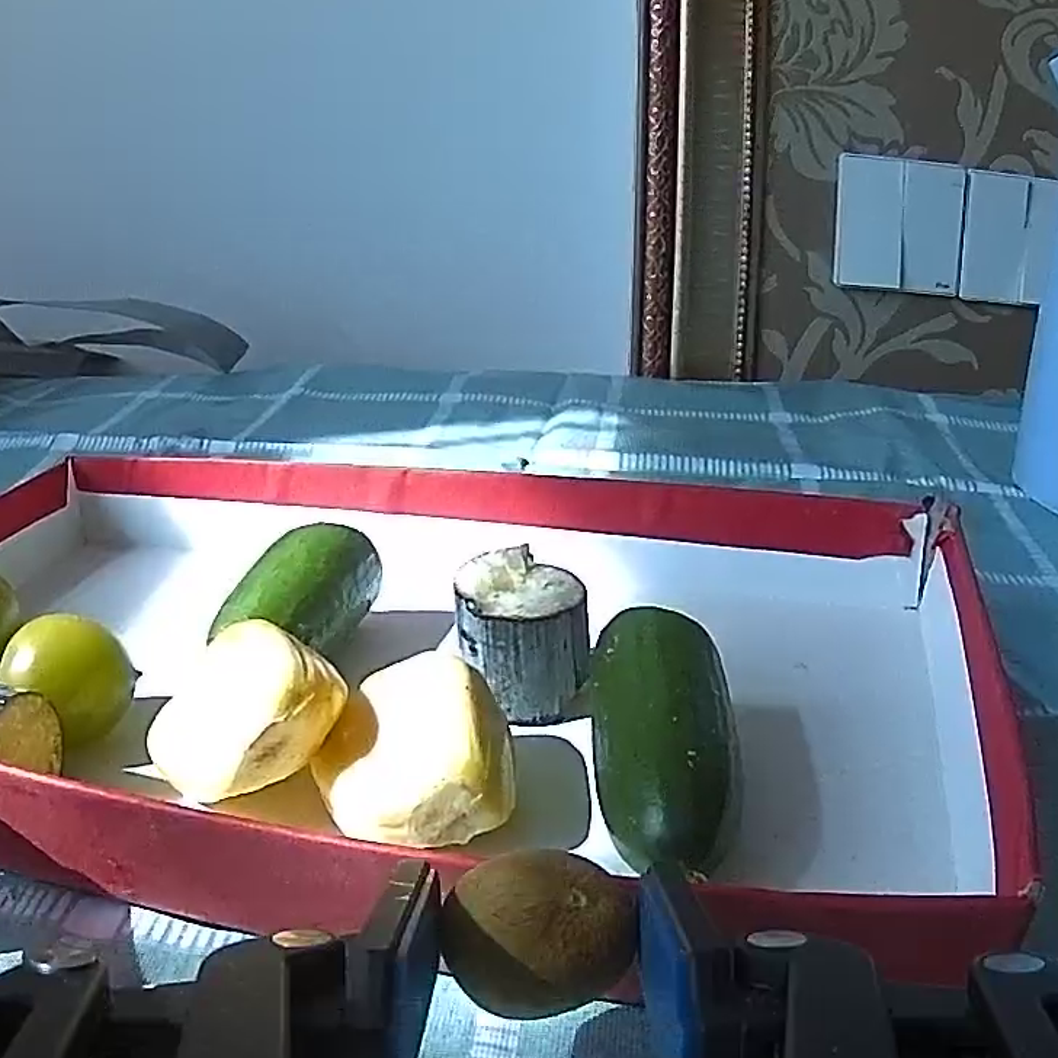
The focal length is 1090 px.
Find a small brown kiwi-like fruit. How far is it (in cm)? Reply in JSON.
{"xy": [534, 929], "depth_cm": 13.6}
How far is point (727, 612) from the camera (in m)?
0.329
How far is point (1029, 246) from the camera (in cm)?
64.4
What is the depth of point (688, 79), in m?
0.618
